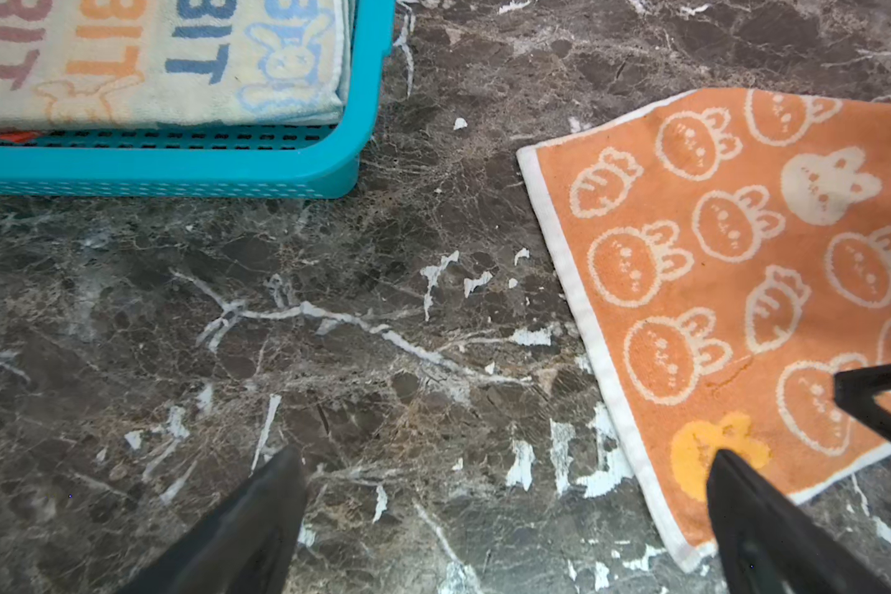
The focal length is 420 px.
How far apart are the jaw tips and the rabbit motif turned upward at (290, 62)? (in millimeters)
283 mm

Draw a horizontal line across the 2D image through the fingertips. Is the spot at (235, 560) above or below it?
below

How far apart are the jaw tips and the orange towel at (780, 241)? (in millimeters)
282 mm

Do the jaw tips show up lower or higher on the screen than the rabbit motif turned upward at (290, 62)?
lower

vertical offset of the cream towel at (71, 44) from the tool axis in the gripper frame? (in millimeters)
69 mm up

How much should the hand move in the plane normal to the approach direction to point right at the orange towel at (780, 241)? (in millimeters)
198 mm right, then 47 mm down

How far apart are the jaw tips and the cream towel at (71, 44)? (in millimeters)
380 mm

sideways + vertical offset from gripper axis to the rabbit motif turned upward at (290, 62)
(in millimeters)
137 mm left, then 58 mm up

